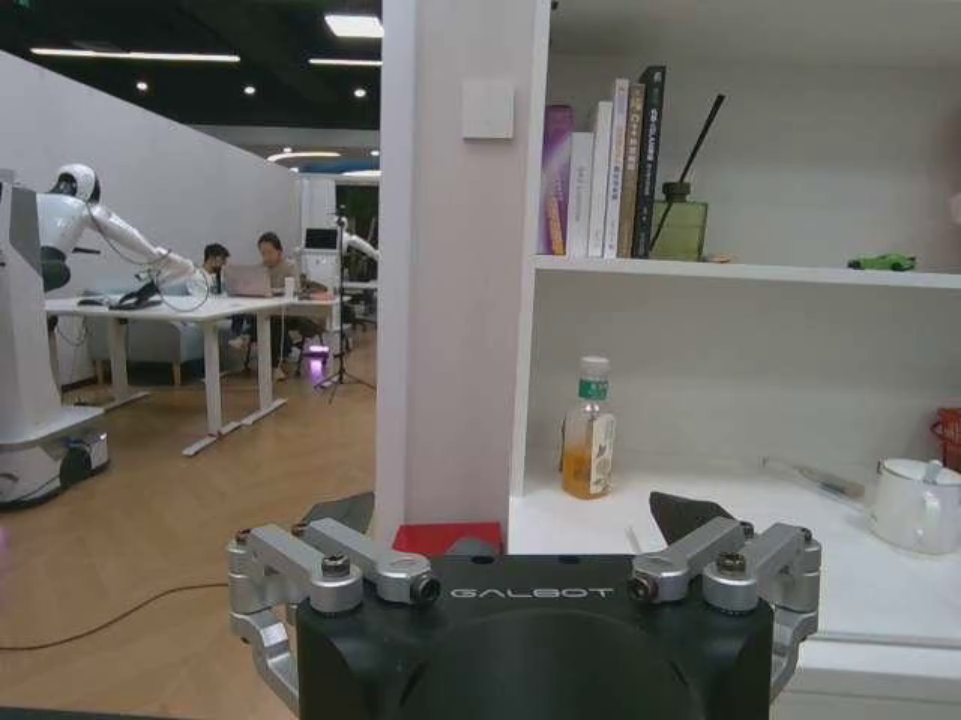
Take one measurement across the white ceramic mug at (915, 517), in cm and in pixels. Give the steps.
Physical span ≈ 11.3 cm
Opposite edges: (915, 461), (915, 549)
Apparent span = 549 − 461 = 88 px
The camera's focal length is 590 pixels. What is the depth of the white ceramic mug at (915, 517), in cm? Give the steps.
Depth = focal length × physical span ÷ apparent span = 590 × 11.3 ÷ 88 = 75.8 cm
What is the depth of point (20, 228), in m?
2.32
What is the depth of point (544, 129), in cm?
81.4
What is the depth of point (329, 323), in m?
5.45
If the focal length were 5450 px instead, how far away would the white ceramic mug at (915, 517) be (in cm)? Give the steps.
Depth = focal length × physical span ÷ apparent span = 5450 × 11.3 ÷ 88 = 699.8 cm
